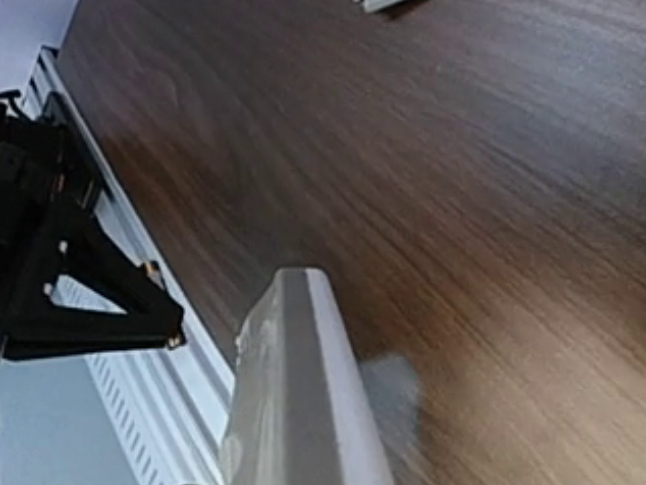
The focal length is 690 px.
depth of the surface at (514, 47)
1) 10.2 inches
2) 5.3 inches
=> 1) 10.2 inches
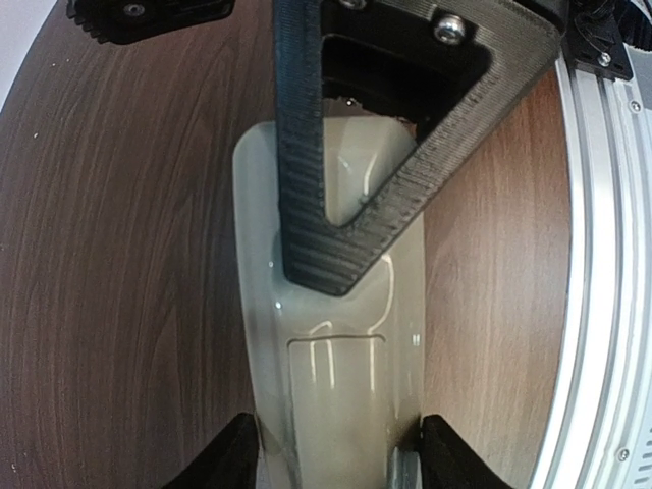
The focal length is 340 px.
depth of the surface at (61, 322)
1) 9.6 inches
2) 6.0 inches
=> 1) 9.6 inches
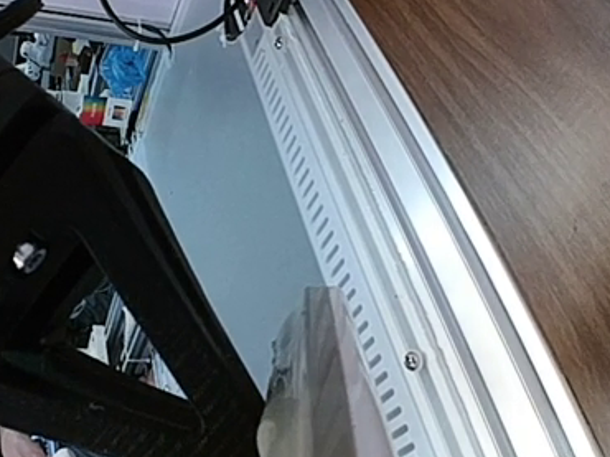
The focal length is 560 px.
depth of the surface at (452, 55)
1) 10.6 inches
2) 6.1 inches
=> 1) 10.6 inches
